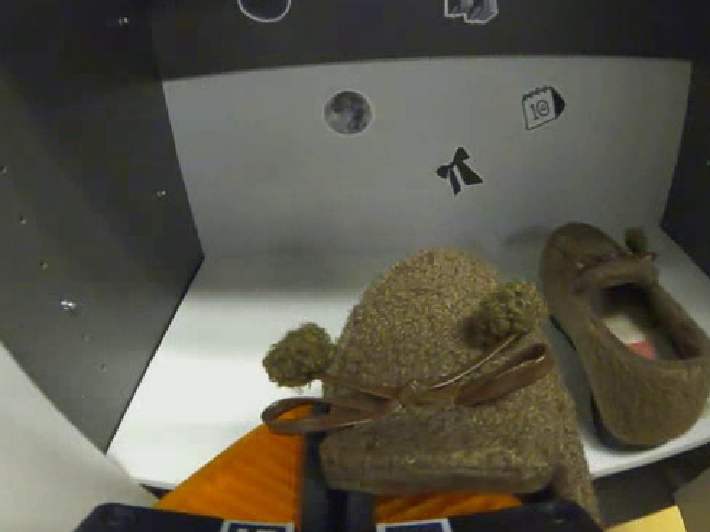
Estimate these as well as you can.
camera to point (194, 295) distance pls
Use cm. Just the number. 41.3
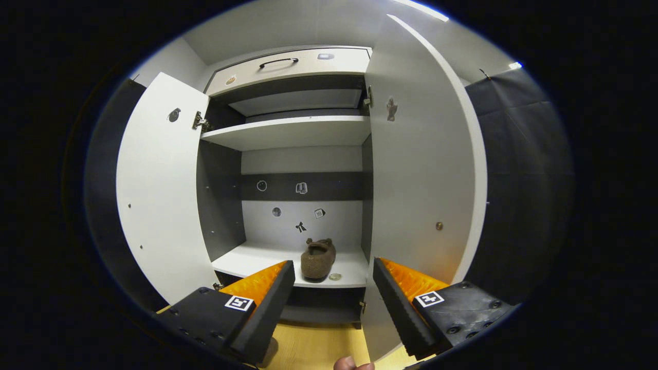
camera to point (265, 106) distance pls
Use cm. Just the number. 51.1
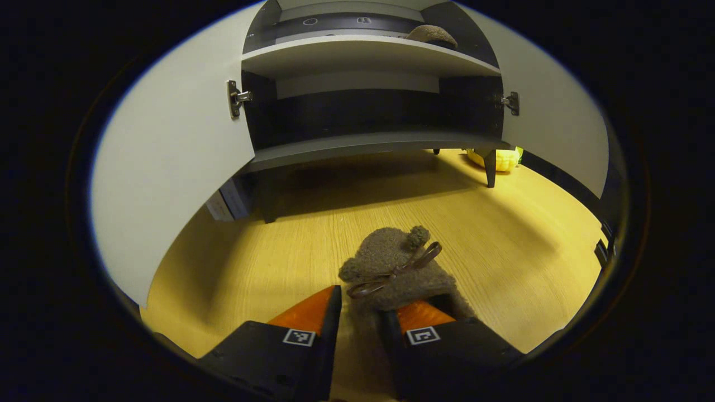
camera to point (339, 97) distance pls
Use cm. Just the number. 42.1
